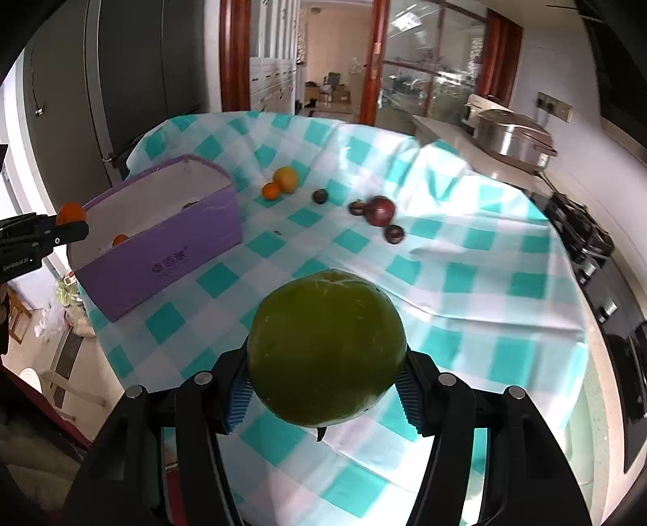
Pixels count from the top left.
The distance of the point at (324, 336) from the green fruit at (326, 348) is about 0.004 meters.
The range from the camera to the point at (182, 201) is 0.512 meters.
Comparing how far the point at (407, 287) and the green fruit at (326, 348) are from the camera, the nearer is the green fruit at (326, 348).
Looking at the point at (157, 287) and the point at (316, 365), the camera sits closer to the point at (316, 365).
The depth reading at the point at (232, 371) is 0.078 meters.
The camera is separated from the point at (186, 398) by 0.060 meters.
